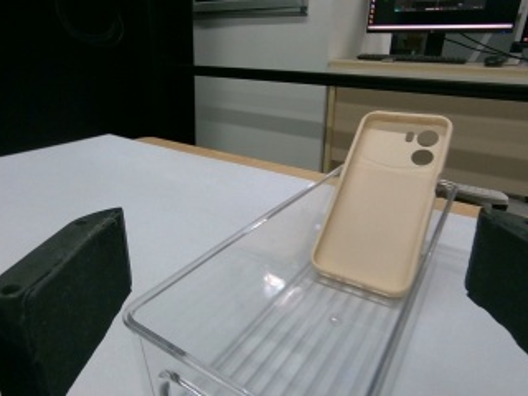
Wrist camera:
(1) If this photo were flipped top-to-bottom, on which side of centre would the beige case at (367, 253) be: right or left?
Solution: right
(2) If only the left half of the picture were kept, would the beige case at (367, 253) be cropped out?
Solution: yes
